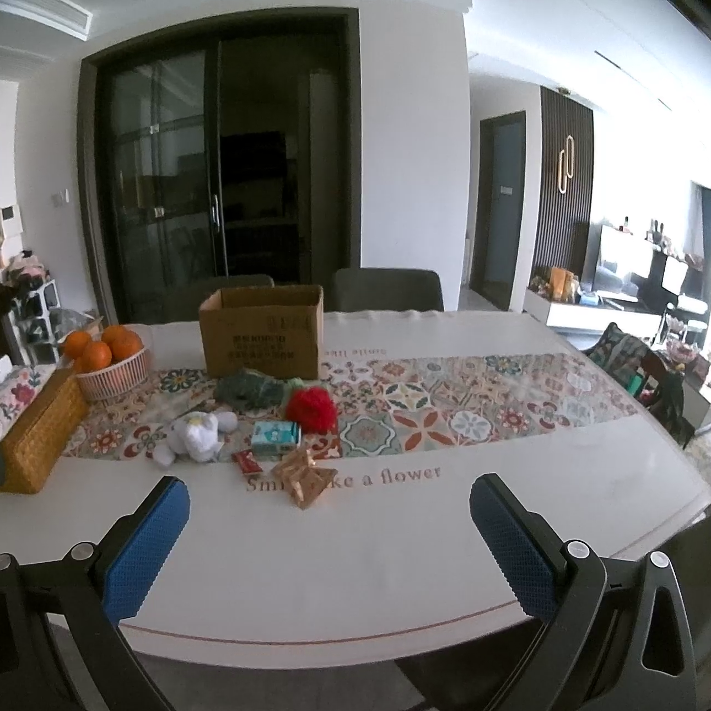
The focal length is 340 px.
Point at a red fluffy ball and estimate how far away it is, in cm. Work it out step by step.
Location: (311, 407)
Endpoints: (285, 410), (337, 410)
Size in pixels = 337 - 285 = 52 px
Real size ≈ 8.2 cm
Depth = focal length × real size / size in pixels = 340 × 8.2 / 52 = 53.6 cm
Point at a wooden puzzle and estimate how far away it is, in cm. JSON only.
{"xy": [305, 483], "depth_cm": 43.0}
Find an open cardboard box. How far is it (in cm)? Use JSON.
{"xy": [263, 335], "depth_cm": 63.4}
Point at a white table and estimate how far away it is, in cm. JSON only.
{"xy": [351, 551], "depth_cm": 36.2}
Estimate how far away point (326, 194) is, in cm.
173.6
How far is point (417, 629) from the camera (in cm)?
27.1
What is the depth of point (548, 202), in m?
2.22
